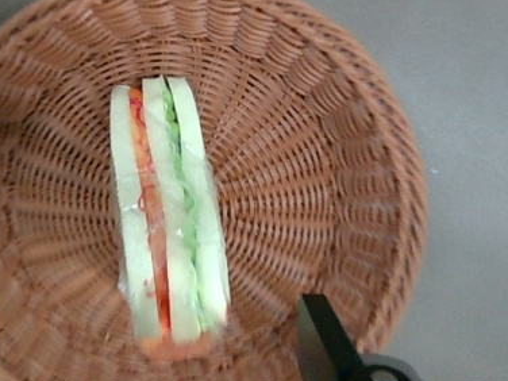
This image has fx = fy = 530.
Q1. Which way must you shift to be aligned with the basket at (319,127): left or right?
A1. The basket at (319,127) lies to the gripper's right.

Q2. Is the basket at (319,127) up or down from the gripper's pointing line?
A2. To aim directly at the basket at (319,127), the end effector must shift, in its own frame, up.

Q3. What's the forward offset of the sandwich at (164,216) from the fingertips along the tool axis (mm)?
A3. The gripper's remaining advance to be level with the sandwich at (164,216) is 97 mm.

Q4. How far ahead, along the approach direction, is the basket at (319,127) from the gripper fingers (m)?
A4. Along where the gripper points, the separation between its tips and the basket at (319,127) is 0.181 m.

